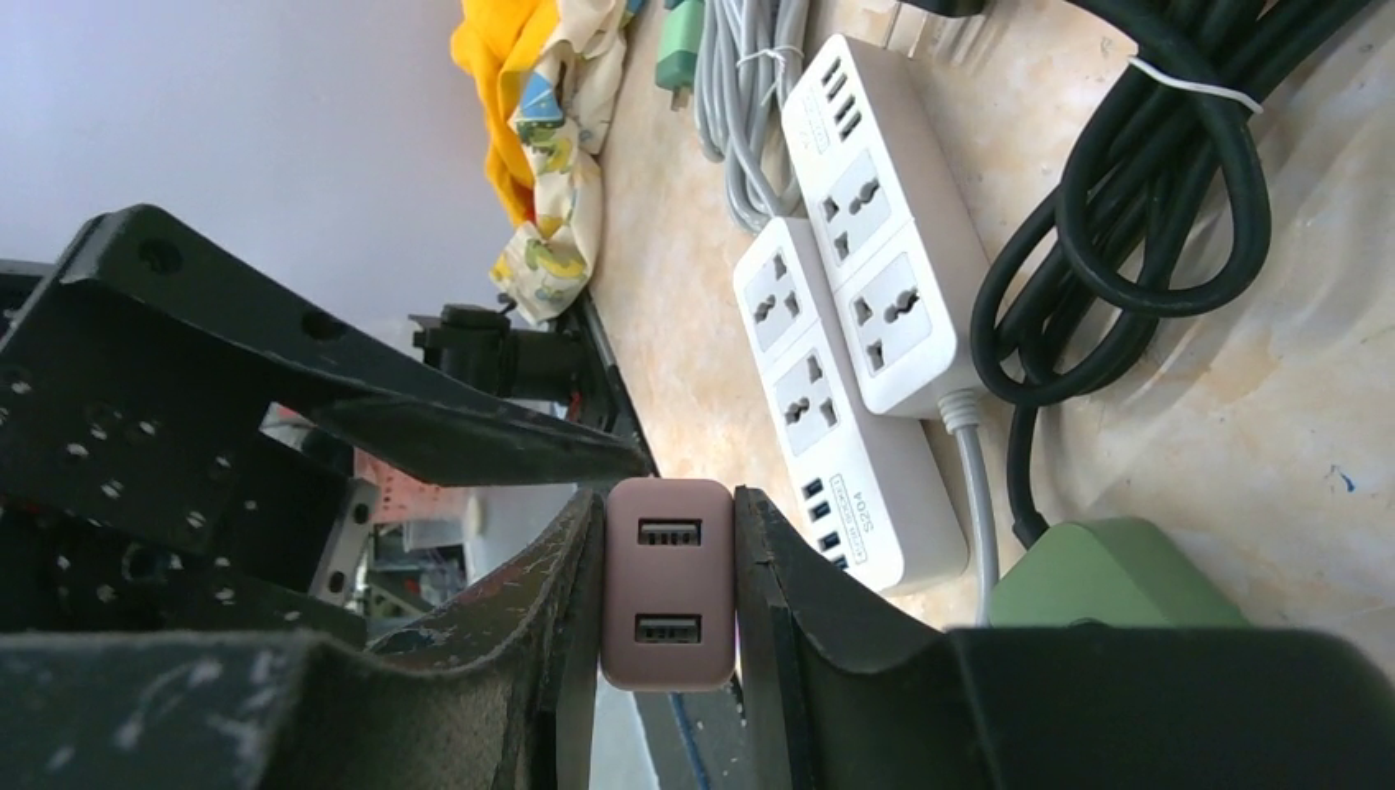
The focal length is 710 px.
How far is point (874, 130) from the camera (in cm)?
26.4
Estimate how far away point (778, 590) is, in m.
0.09
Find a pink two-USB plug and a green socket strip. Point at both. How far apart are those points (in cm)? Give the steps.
Pink two-USB plug: pixel (667, 585), depth ≈ 13.3 cm
Green socket strip: pixel (1119, 576), depth ≈ 17.6 cm
Offset across the image ≈ 11.2 cm
Depth offset = 17.6 - 13.3 = 4.3 cm
Straight-line distance = √(offset across the image² + depth offset²) = √(11.2² + 4.3²) = 12.0 cm
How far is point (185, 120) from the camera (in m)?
0.68
